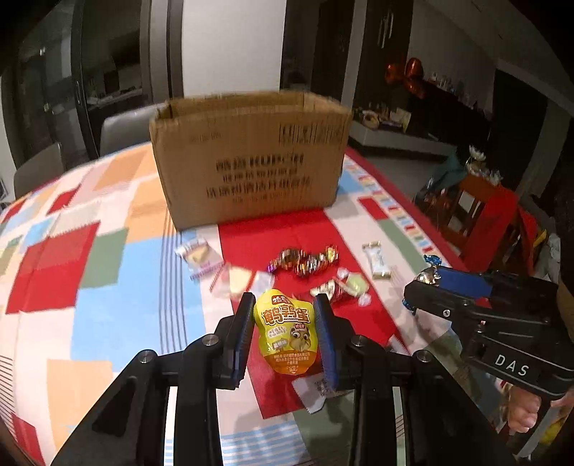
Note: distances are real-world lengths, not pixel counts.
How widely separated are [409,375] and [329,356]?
33mm

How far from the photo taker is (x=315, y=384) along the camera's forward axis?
15.6 cm

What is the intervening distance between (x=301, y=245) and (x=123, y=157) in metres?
0.564

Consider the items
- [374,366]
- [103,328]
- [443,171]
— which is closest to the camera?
[374,366]

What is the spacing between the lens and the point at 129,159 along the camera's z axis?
17.68 inches

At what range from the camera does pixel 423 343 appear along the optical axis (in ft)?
0.620

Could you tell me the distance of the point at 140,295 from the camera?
8.18 inches

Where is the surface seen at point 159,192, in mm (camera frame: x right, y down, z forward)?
(-224, -92, 343)

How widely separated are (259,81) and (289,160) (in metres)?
1.236

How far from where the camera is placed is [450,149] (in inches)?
94.10

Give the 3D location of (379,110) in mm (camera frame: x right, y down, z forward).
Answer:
(1137, -1590, 2111)

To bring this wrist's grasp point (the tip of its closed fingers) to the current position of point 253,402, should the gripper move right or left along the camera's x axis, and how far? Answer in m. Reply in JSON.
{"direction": "left", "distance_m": 0.026}

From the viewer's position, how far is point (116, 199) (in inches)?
12.96

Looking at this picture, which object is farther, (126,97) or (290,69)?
(290,69)

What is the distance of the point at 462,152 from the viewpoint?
249.3 cm

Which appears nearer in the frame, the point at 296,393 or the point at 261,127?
the point at 296,393

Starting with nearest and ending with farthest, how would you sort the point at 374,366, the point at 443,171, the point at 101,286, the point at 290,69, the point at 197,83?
the point at 374,366 < the point at 101,286 < the point at 443,171 < the point at 197,83 < the point at 290,69

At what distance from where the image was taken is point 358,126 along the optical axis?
6.657 ft

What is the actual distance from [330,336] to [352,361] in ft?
0.049

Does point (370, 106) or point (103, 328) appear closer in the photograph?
point (103, 328)

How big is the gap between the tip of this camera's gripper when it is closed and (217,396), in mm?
114

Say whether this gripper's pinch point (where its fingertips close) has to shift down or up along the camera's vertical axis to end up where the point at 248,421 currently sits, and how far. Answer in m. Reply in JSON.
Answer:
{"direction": "down", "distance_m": 0.114}

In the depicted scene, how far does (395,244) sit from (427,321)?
0.123 metres

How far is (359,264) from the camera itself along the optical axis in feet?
0.863

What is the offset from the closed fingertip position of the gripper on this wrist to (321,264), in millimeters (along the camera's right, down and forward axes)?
(42, -12, 113)

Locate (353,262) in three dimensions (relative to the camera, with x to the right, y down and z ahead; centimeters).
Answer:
(8.6, 2.3, 26.5)

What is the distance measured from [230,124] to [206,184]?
7.7cm
